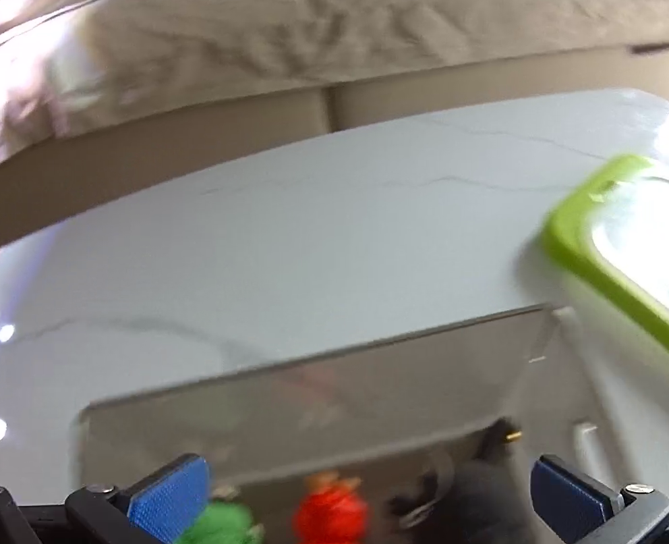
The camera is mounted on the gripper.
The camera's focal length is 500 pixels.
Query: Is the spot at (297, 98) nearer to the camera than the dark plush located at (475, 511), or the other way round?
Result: dark plush located at (475, 511)
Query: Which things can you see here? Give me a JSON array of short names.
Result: ["white marble-look table", "transparent box", "green item", "red item", "black item", "green-rimmed object", "beige sofa", "gripper jaws with blue pads"]
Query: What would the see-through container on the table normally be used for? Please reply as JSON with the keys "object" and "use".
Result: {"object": "see-through container", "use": "storing and holding small items"}
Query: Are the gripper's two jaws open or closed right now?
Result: Open
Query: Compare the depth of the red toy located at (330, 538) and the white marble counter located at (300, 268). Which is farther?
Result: white marble counter
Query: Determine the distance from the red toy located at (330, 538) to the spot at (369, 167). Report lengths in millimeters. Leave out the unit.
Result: 408
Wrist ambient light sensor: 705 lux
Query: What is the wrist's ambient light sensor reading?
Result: The wrist's ambient light sensor reads 705 lux.
